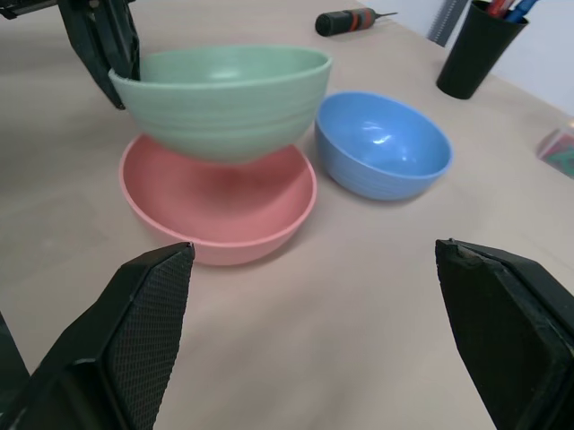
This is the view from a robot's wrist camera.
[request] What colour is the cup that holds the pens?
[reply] The cup holding the pens is black.
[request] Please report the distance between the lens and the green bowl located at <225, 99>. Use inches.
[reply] 7.2 inches
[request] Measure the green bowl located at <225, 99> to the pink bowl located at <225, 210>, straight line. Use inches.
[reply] 4.8 inches
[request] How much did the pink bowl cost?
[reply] The photo can't tell us what the pink bowl cost.
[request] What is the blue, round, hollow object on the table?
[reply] a bowl
